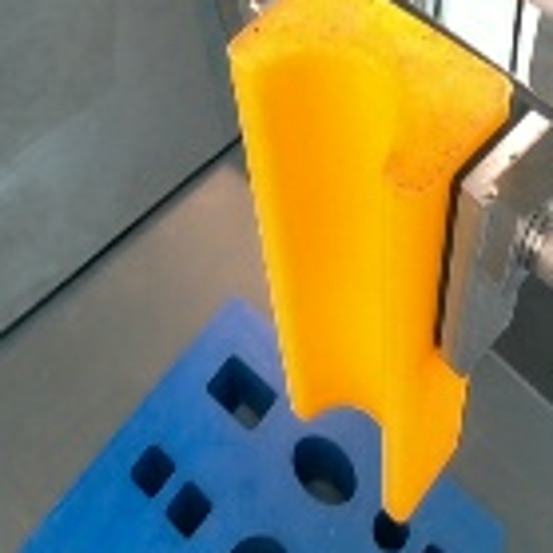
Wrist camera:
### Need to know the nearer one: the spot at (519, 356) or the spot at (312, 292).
Looks like the spot at (312, 292).

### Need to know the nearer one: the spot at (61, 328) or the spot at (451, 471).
Looks like the spot at (451, 471).

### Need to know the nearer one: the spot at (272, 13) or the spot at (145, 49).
Looks like the spot at (272, 13).

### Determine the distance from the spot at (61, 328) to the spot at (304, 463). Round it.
It comes to 23 centimetres.

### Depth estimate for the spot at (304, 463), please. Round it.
41 centimetres from the camera.

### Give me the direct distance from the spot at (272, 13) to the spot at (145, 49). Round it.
That's roughly 47 centimetres.

